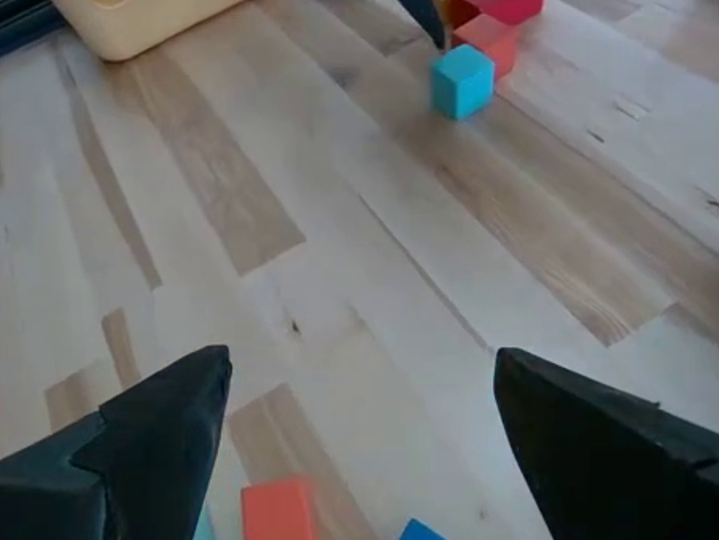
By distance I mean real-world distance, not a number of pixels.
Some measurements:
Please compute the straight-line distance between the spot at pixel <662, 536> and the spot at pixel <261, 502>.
186 millimetres.

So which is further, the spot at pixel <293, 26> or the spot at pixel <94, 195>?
The spot at pixel <293, 26>.

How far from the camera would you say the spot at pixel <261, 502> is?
218 millimetres.

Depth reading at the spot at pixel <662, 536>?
63 millimetres.

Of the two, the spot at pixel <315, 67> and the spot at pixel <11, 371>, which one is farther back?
The spot at pixel <315, 67>.

